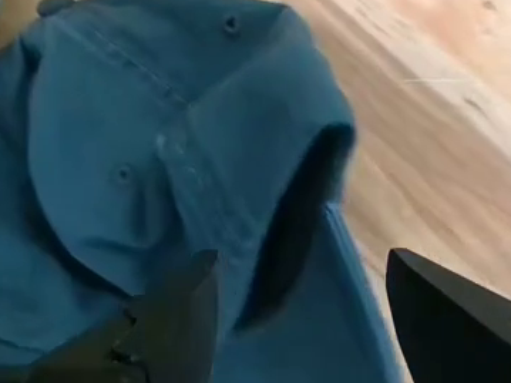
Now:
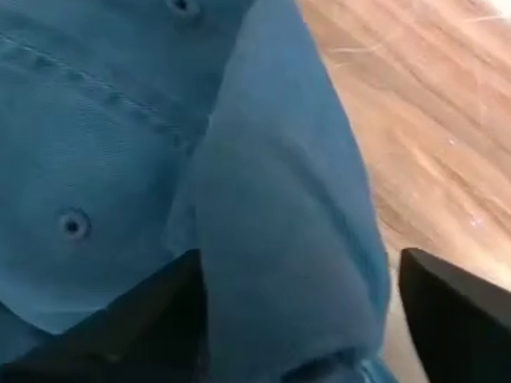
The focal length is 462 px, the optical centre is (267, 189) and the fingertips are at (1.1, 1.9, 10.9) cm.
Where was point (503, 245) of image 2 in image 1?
[422, 230]
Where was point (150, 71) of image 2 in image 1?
[196, 75]
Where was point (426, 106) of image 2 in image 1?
[378, 131]
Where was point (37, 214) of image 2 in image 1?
[102, 165]
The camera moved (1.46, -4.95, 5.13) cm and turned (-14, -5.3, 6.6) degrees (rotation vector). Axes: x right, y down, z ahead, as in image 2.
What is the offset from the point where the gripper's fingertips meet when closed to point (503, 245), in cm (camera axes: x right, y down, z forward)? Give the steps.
Same point in image 1: (422, 230)
Lens distortion: small
Corrected for the turn = (422, 230) rotated by (14, 5.3, -6.6) degrees = (471, 94)
Parallax in y = 94 - 245 = -151 px
Pixels from centre = 94 - 189 = -95 px
Depth = (focal length · move down - pixels from centre · move ahead) / parallax = (462 · (-4.95) - (-95) · 5.13) / (-151) = (-2286.9 - (-487.35)) / (-151) = -1799.55 / (-151) = 11.9 cm
Right of the camera = (x - centre x) · depth / focal length = (503 - 267) · 11.9 / 462 = 6.1 cm
Down from the camera = (y - centre y) · depth / focal length = (245 - 189) · 11.9 / 462 = 1.4 cm
Offset = (right, down, depth) - fingertips = (6.1, 1.4, 11.9) - (1.1, 1.9, 10.9) = (5.0, -0.5, 1.0) cm
Between the fingers? no
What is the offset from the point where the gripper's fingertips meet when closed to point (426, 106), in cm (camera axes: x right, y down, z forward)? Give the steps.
Same point in image 1: (378, 131)
Lens distortion: small
Corrected for the turn = (378, 131) rotated by (14, 5.3, -6.6) degrees = (419, -10)
Parallax in y = -10 - 106 = -116 px
Pixels from centre = -10 - 189 = -199 px
Depth = (focal length · move down - pixels from centre · move ahead) / parallax = (462 · (-4.95) - (-199) · 5.13) / (-116) = (-2286.9 - (-1020.87)) / (-116) = -1266.03 / (-116) = 10.9 cm
Right of the camera = (x - centre x) · depth / focal length = (426 - 267) · 10.9 / 462 = 3.8 cm
Down from the camera = (y - centre y) · depth / focal length = (106 - 189) · 10.9 / 462 = -2.0 cm
Offset = (right, down, depth) - fingertips = (3.8, -2.0, 10.9) - (1.1, 1.9, 10.9) = (2.7, -3.9, 0.0) cm
Between the fingers? no
